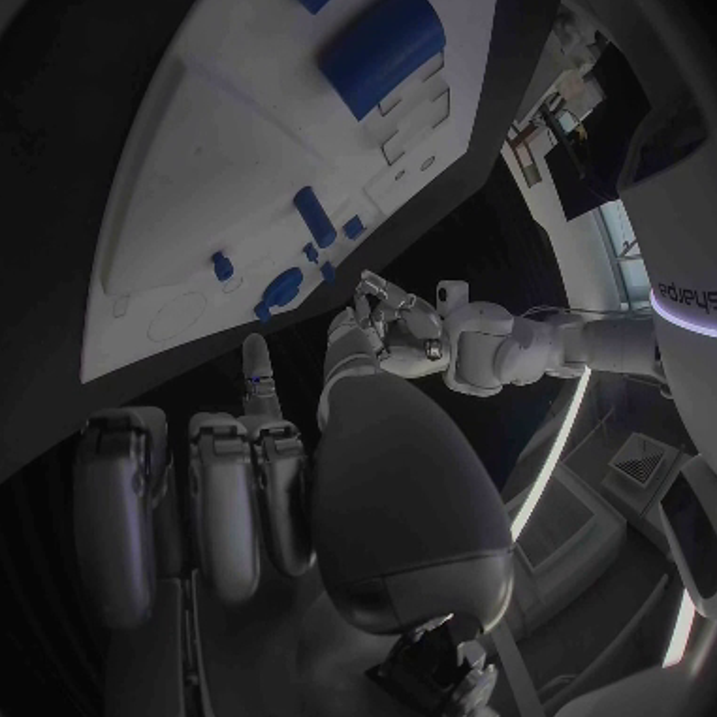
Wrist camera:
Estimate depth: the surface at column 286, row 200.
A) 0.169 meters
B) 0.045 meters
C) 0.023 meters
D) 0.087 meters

A)

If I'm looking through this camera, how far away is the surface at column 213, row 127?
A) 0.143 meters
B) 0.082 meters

B)

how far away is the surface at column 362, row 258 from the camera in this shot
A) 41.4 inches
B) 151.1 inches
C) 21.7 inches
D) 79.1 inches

C)

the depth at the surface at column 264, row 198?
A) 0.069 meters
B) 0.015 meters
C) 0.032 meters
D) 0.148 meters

D)

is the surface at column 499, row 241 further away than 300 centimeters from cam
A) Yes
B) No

B)

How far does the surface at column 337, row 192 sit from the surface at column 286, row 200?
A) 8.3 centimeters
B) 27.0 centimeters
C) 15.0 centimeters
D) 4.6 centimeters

A)

